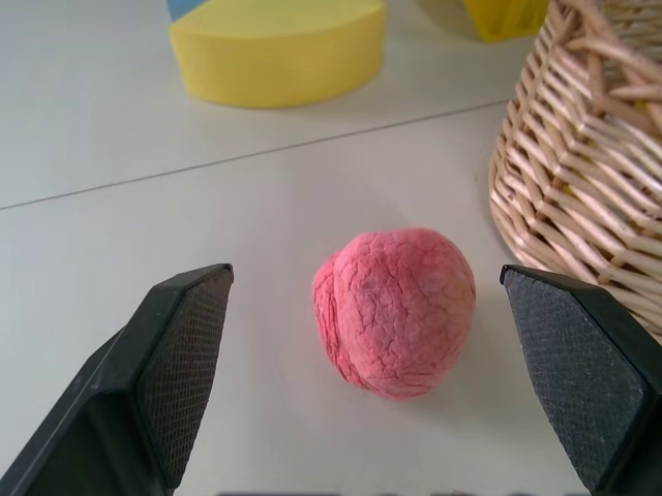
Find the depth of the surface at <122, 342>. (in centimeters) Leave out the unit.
6.5
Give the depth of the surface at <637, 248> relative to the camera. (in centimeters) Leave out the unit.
15.2
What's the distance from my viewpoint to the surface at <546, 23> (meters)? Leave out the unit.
0.164
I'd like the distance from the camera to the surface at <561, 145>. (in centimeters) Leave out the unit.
15.7
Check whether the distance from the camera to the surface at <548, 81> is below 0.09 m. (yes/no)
no
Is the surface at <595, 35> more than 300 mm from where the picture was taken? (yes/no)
no
